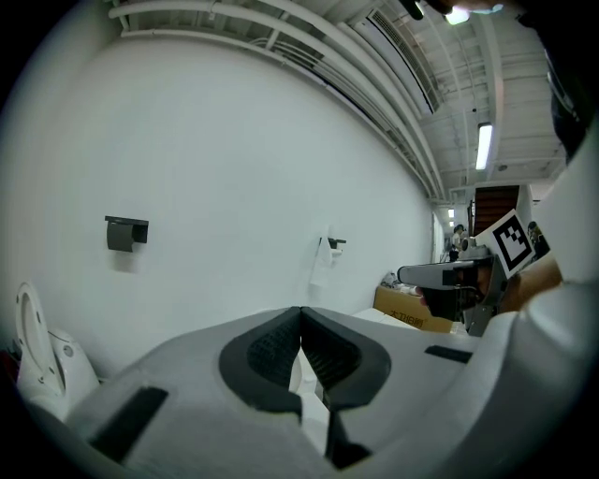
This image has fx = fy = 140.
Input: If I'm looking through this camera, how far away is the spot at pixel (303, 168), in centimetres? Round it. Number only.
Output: 88
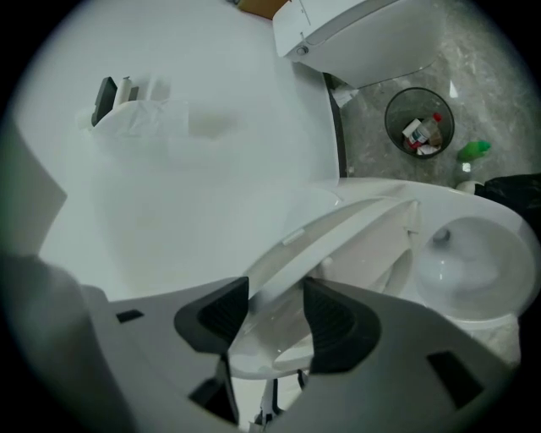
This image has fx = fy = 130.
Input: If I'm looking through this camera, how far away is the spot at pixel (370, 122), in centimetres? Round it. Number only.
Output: 50
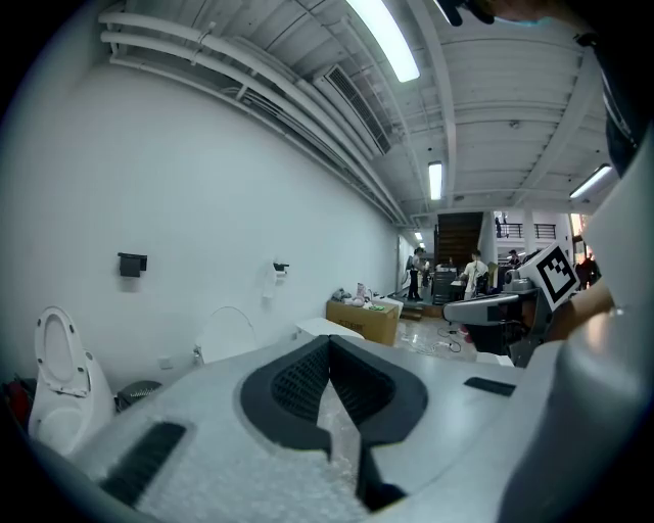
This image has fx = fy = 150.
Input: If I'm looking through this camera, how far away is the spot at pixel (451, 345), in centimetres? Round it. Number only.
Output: 181
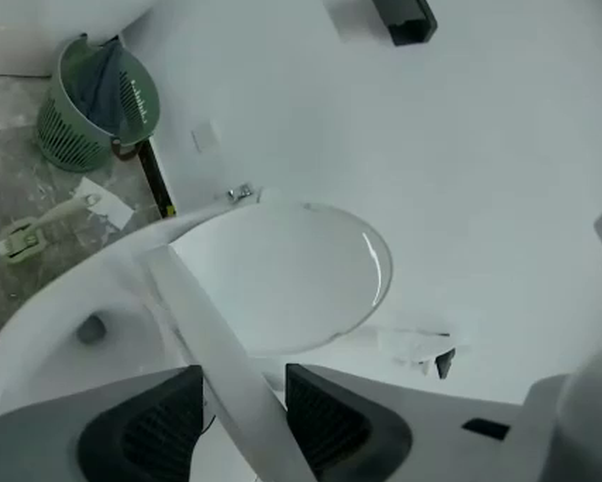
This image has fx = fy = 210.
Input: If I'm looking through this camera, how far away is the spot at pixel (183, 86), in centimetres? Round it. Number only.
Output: 62
